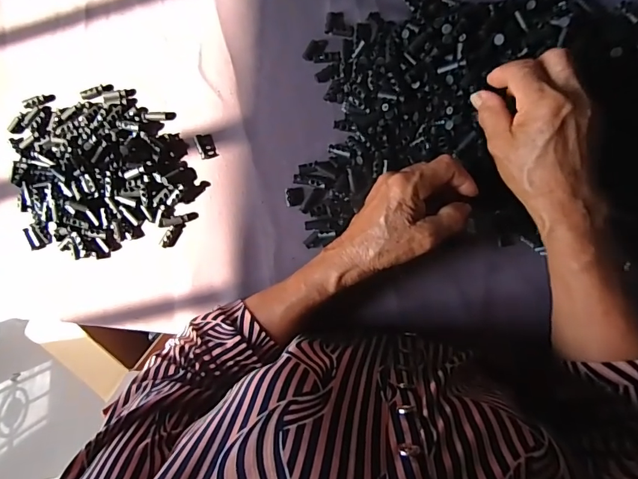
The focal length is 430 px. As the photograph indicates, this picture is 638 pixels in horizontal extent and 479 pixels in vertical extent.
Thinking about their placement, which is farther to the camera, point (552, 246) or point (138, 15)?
point (138, 15)

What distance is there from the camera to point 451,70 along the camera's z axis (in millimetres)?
398

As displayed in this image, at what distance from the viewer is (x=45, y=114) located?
0.403 m

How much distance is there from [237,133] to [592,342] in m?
0.342

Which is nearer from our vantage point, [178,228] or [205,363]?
[205,363]

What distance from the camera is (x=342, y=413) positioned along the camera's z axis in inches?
10.44

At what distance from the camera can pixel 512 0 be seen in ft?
1.384

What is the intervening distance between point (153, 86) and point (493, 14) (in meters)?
0.325

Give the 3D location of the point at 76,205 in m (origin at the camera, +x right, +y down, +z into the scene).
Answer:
(-0.238, -0.033, 0.392)

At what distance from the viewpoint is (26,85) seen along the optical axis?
40.4 centimetres

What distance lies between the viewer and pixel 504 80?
36.7cm

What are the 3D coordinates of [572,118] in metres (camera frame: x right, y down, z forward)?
(0.174, -0.085, 0.332)

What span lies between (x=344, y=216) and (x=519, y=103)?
6.44 inches

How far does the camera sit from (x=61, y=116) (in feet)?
1.334

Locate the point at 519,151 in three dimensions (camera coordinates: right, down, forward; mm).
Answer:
(148, -66, 350)

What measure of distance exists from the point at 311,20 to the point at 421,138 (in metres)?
0.155

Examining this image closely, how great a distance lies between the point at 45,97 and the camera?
0.407 m

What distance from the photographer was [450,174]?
35.8 centimetres

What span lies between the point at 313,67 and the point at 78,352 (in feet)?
2.408

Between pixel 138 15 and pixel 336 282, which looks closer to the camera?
pixel 336 282

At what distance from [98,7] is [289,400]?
421 millimetres
